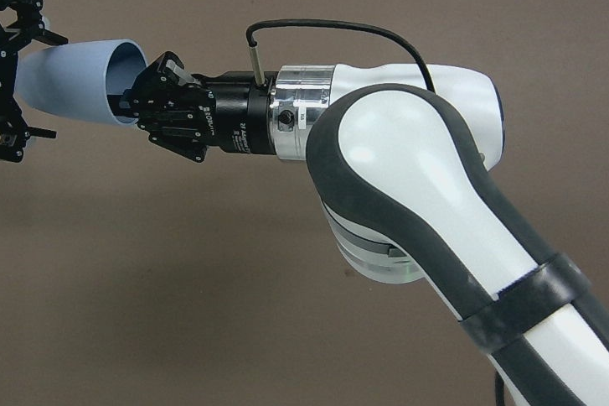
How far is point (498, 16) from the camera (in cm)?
87.5
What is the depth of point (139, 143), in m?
0.851
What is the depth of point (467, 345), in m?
0.829
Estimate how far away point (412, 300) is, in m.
0.837
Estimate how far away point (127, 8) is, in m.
0.874
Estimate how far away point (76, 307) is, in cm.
83.3
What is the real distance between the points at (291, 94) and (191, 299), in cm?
47.0
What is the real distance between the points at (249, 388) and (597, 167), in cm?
60.7
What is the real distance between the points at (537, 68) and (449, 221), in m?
0.654
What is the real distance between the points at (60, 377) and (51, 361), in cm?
2.7
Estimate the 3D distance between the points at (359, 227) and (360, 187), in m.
0.042
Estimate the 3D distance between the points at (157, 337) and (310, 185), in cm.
31.4
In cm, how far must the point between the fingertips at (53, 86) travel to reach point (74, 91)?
7.0
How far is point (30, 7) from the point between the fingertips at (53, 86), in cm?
8.4
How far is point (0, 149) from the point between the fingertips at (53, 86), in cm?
9.9
